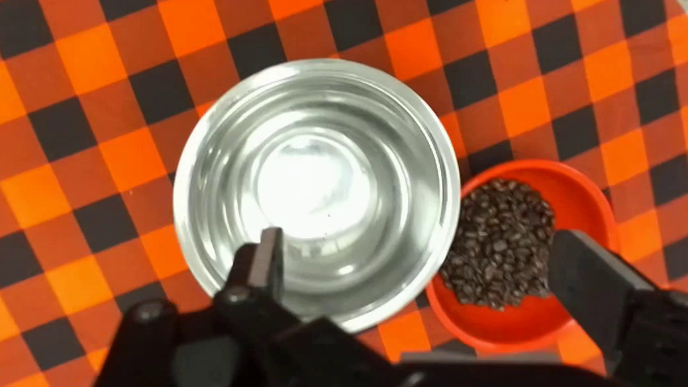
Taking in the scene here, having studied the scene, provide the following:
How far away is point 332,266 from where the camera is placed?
0.36 metres

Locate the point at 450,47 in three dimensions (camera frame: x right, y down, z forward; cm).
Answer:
(8.7, -11.9, 40.1)

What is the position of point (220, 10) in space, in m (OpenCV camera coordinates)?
(-0.094, -0.140, 0.368)

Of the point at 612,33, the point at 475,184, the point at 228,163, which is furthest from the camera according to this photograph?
the point at 612,33

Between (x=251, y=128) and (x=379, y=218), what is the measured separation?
0.11 metres

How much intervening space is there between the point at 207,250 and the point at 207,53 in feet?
0.52

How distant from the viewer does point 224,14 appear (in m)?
0.37

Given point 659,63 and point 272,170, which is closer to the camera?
point 272,170

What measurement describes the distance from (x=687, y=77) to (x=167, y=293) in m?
0.49

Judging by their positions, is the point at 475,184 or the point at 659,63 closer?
the point at 475,184

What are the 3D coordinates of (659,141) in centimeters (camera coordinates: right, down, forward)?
(28.2, -4.7, 44.7)

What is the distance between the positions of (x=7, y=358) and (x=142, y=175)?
7.61 inches

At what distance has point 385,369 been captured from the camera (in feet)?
0.28

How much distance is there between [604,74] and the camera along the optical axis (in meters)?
0.43

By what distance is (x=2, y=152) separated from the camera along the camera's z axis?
1.190ft

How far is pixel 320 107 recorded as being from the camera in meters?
0.33

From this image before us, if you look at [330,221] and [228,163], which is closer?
[228,163]

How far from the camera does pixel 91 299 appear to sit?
15.60 inches

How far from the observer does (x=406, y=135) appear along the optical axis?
0.33 m

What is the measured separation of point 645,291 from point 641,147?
37.6 cm

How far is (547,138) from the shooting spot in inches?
16.93

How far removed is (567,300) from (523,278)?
29.1 centimetres

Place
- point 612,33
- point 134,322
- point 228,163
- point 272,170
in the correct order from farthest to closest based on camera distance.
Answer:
point 612,33 → point 272,170 → point 228,163 → point 134,322
